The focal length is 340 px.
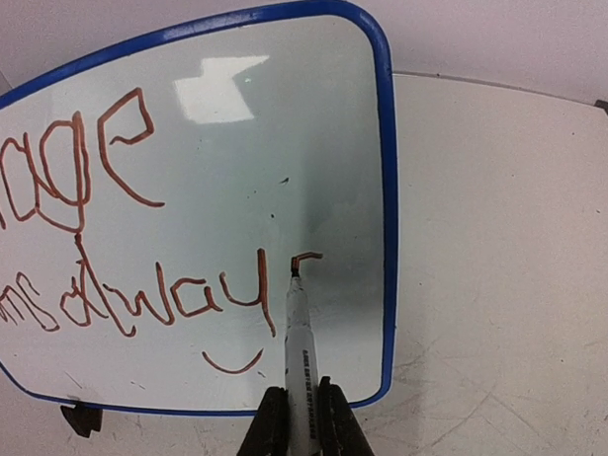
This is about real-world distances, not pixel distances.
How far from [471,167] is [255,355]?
0.277 metres

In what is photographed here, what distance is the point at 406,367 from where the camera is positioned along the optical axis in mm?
223

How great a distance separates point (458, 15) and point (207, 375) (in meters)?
0.471

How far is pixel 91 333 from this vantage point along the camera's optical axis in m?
0.164

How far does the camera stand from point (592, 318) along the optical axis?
0.216 meters

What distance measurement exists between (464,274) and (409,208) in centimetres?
7.7

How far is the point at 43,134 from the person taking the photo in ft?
0.366

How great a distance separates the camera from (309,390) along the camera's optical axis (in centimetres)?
8.6

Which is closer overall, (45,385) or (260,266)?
(260,266)

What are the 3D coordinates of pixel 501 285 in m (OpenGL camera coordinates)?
(0.164, -0.048, -0.248)

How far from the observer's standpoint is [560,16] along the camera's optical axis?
0.981 ft

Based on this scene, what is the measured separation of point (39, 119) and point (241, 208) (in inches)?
3.86

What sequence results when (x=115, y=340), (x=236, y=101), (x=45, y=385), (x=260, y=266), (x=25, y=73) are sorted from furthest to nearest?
(x=25, y=73), (x=45, y=385), (x=115, y=340), (x=260, y=266), (x=236, y=101)

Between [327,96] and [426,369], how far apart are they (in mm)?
201

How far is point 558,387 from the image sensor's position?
19.3 cm

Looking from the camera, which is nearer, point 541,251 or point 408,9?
point 541,251

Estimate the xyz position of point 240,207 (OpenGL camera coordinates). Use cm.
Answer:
(-2.4, 0.8, -13.0)

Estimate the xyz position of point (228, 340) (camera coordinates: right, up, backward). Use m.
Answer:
(-0.038, -0.057, -0.163)

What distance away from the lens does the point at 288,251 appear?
139 millimetres

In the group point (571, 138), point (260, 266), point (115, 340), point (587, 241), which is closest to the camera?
point (260, 266)

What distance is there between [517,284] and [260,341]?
218mm

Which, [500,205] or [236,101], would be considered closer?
[236,101]

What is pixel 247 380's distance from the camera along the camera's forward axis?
178 mm
